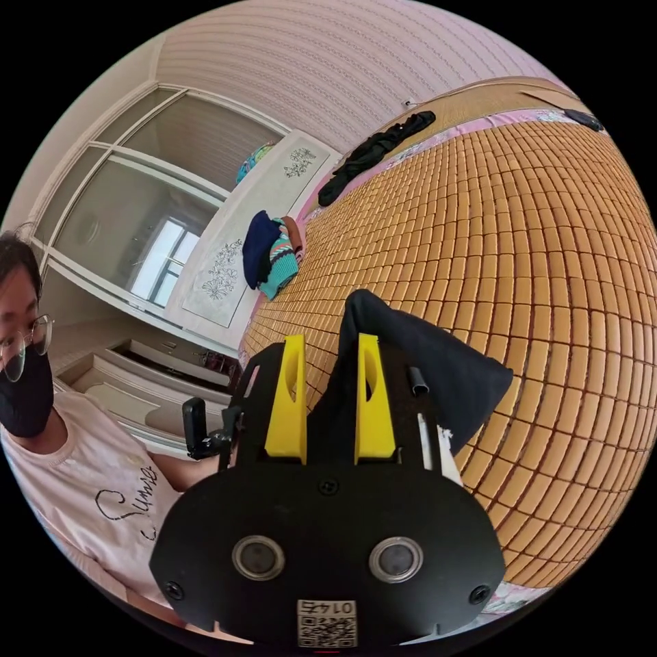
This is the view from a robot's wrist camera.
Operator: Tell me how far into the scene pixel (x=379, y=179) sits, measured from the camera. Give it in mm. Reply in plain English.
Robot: From the lens, pixel (x=379, y=179) is about 522 mm away.
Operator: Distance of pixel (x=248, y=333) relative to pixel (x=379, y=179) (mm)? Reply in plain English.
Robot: Measured point to point, pixel (x=379, y=179) and pixel (x=248, y=333) are 964 mm apart.
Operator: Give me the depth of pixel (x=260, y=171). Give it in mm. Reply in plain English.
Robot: From the lens, pixel (x=260, y=171) is about 1043 mm away.
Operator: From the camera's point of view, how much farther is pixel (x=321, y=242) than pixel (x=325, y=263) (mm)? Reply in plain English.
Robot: Along the optical axis, pixel (x=321, y=242) is offset behind pixel (x=325, y=263) by 112 mm.
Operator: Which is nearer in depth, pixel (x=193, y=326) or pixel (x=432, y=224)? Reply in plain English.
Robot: Between pixel (x=193, y=326) and pixel (x=432, y=224), the one more in the foreground is pixel (x=432, y=224).
